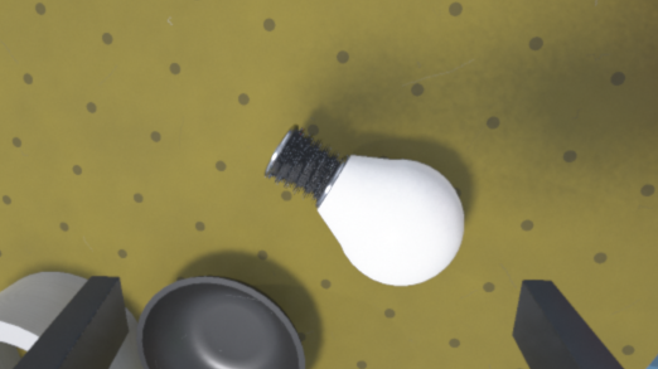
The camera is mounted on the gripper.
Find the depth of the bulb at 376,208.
roughly 18.8 cm
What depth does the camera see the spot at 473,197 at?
roughly 22.7 cm
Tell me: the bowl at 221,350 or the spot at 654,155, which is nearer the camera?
the spot at 654,155
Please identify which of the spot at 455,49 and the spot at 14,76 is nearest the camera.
the spot at 455,49
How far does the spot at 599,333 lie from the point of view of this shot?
roughly 23.6 cm
